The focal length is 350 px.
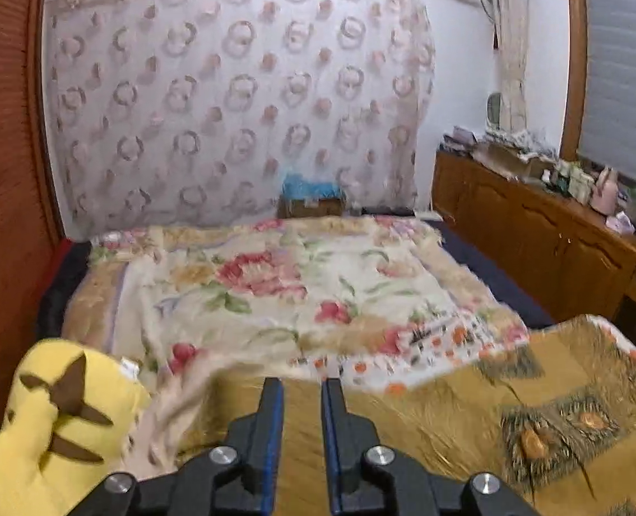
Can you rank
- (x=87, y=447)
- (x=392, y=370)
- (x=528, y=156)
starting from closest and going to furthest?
(x=87, y=447) < (x=392, y=370) < (x=528, y=156)

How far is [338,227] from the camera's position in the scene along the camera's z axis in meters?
1.381

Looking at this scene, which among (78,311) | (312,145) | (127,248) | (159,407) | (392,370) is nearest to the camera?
(159,407)

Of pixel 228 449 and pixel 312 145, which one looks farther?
pixel 312 145

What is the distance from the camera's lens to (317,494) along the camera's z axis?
18.1cm

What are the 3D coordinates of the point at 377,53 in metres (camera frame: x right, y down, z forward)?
(0.365, -1.246, 1.798)

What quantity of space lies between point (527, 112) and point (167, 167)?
87.87 inches

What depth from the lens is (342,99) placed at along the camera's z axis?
189.9 centimetres

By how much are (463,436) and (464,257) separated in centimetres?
110.1

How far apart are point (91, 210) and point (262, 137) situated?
1.101 m

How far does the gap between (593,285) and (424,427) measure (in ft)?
4.695

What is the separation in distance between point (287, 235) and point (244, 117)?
91.7 cm

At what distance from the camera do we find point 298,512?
0.556ft

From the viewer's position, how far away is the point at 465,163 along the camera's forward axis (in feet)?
6.434

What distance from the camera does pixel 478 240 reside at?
6.356 ft

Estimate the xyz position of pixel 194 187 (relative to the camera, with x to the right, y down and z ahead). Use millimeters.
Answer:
(-705, -422, 1874)

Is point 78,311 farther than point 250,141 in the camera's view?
No

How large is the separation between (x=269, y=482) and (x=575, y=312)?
1681mm

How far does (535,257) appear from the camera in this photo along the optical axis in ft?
4.871

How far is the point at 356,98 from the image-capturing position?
1.908m

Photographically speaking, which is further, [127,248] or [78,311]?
[127,248]

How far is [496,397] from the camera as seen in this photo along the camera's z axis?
0.272m

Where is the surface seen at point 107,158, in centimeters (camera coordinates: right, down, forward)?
(-117.0, -59.9, 163.0)
